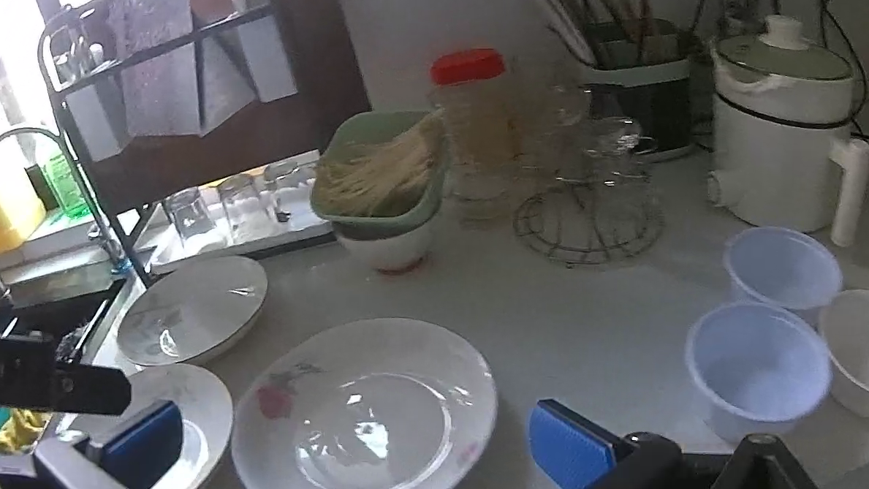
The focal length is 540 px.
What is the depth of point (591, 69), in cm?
57.5
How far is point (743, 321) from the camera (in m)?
0.347
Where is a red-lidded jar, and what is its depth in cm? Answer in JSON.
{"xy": [468, 115], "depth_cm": 58.8}
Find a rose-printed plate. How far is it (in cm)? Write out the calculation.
Location: (363, 419)
Endpoints: (234, 460), (496, 388)
Span in the image = sqrt((496 - 234)^2 + (460 - 388)^2) = 272 px
Physical span ≈ 20.0 cm
Distance = focal length * physical span / span in the image = 540 * 20.0 / 272 = 39.7 cm
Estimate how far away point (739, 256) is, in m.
0.405
